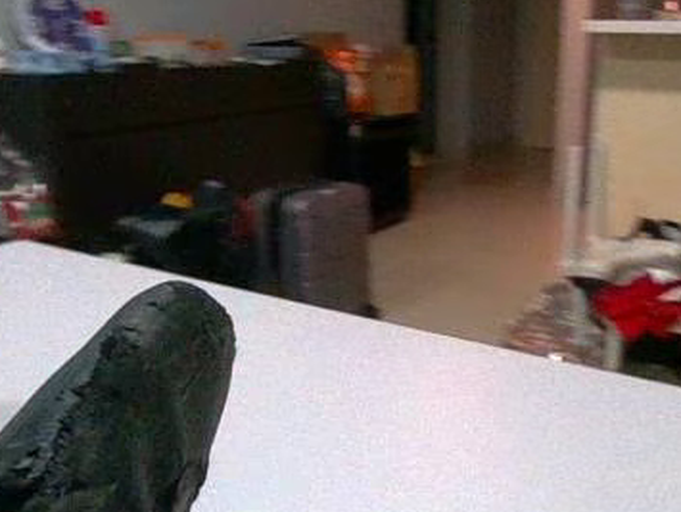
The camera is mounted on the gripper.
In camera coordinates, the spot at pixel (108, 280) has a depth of 89.8 cm.
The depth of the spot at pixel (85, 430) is 6.9 cm.
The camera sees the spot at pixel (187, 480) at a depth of 8.5 cm.
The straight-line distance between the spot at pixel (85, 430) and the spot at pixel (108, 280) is 86.1 cm.
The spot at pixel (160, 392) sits 7.6 cm from the camera.
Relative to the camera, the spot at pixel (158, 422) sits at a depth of 7.5 cm.
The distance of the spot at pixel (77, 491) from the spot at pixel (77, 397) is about 0.9 cm.
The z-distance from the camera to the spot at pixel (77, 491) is 6.6 cm.
